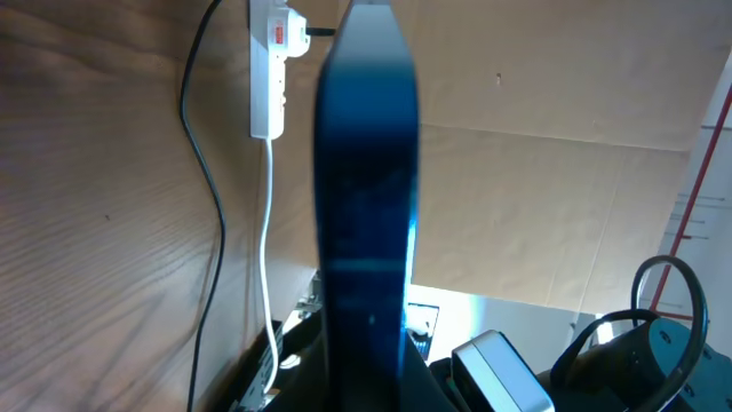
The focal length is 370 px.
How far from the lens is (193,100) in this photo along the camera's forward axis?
337 millimetres

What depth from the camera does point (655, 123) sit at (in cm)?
76.8

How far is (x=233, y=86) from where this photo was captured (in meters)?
0.404

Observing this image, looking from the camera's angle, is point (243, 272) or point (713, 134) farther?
point (713, 134)

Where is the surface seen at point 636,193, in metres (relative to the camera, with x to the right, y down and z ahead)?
(0.590, -0.027, 0.812)

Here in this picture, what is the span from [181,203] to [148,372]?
14.9cm

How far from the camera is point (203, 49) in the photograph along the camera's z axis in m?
0.340

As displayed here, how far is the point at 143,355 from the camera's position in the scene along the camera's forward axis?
0.310 m

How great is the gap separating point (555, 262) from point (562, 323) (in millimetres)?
2945

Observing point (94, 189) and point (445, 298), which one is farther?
point (445, 298)

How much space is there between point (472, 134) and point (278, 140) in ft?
1.538

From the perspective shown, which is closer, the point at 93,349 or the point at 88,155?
the point at 88,155

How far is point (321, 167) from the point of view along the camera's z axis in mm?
46

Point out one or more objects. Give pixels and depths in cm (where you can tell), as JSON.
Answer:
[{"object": "cardboard wall", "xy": [549, 104], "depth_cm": 79.4}, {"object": "black cable", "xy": [206, 172]}]

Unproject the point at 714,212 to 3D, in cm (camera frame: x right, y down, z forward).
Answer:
(289.7, 5.1, 308.6)

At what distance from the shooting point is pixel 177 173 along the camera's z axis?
32.8 cm

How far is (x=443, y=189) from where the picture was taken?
884 mm

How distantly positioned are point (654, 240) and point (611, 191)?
0.508 ft
